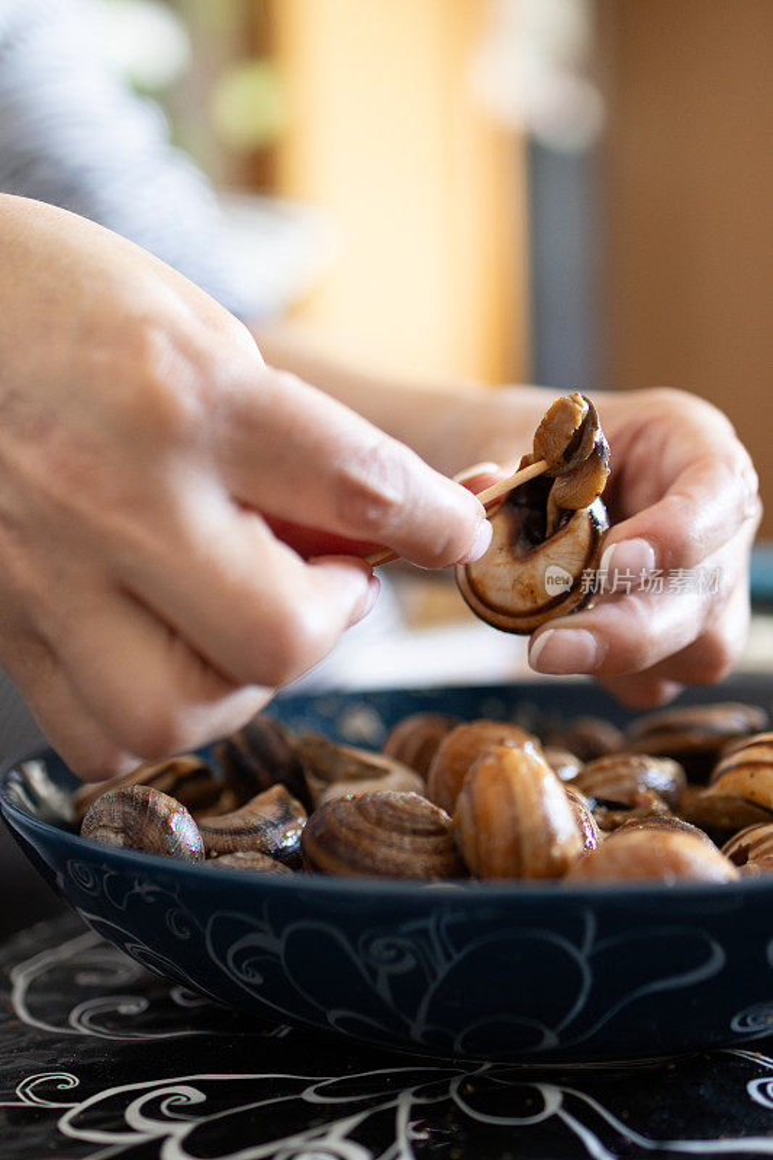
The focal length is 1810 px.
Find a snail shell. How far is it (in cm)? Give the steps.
Position in the image: (653, 857)
Edges: (570, 869), (728, 859)
Size in the image = √((728 − 570)² + (869 − 859)²) = 158 px
Actual size ≈ 3.1 cm
Depth = focal length × actual size / size in the image = 1810 × 3.1 / 158 = 35.5 cm
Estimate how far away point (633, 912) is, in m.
0.333
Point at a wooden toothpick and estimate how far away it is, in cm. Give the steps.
Position in the image: (482, 496)
Edges: (370, 564), (547, 461)
Size in the image = √((547 − 370)² + (564 − 461)²) = 205 px
Actual size ≈ 4.8 cm
Depth = focal length × actual size / size in the image = 1810 × 4.8 / 205 = 42.4 cm
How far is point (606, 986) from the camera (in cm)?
34.1
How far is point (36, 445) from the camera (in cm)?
36.3
